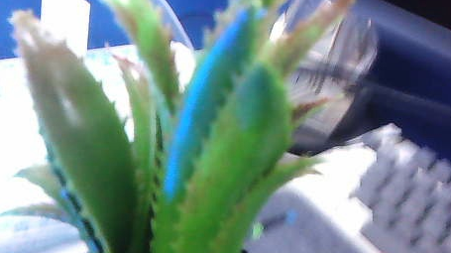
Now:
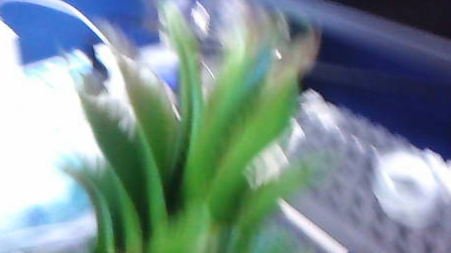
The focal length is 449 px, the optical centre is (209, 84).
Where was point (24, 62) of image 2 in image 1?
[88, 45]
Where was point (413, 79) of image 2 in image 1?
out of view
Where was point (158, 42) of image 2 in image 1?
hidden
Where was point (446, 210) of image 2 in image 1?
out of view
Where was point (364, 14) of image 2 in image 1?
out of view
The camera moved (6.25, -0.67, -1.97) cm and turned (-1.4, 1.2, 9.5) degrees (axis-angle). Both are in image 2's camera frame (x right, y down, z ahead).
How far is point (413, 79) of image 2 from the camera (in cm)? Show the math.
Same point in image 1: out of view, so can't triangulate
Depth by eye ≈ 42.8 cm
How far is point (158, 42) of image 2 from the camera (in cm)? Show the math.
Same point in image 1: hidden, so can't triangulate
Depth by eye ≈ 68.3 cm
